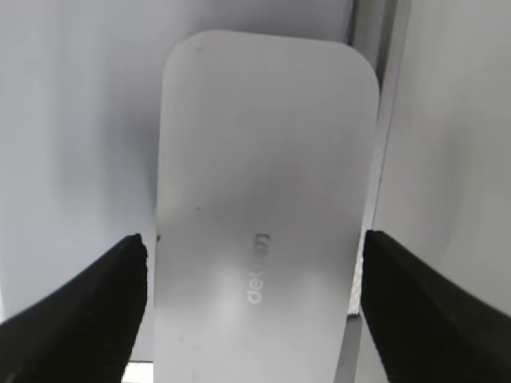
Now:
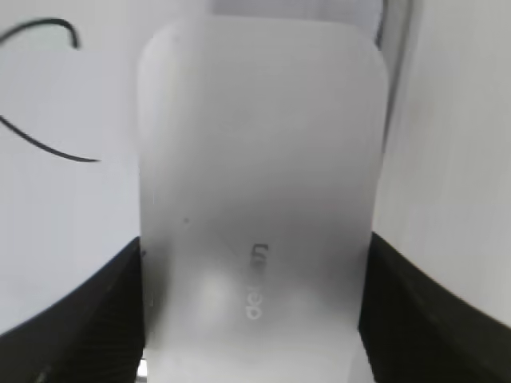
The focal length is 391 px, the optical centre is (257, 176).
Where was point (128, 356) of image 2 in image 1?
on the gripper
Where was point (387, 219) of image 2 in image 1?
[414, 130]
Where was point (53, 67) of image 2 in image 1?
out of view
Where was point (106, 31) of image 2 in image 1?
out of view
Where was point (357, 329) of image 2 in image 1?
on the gripper
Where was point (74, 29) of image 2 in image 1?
out of view
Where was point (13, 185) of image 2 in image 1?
out of view
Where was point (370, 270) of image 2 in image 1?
on the gripper
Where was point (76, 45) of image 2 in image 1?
out of view
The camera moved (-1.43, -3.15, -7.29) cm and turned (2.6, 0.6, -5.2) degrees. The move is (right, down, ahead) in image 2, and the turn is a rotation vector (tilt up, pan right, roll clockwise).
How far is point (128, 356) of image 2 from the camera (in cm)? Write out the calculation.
Same point in image 1: it moves with the camera, so can't triangulate
Depth by eye ≈ 9.2 cm
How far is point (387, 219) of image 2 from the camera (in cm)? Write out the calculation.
Same point in image 1: (414, 130)
Lens distortion: small
Corrected for the turn = (414, 130) rotated by (-2.6, -0.6, 5.2) degrees = (411, 162)
Parallax in y = 162 − 219 = -57 px
Pixels from centre = 162 − 176 = -14 px
Depth = (focal length × move down − pixels from centre × move ahead) / parallax = (391 × (-3.15) − (-14) × (-7.29)) / (-57) = (-1231.65 − 102.06) / (-57) = -1333.71 / (-57) = 23.4 cm
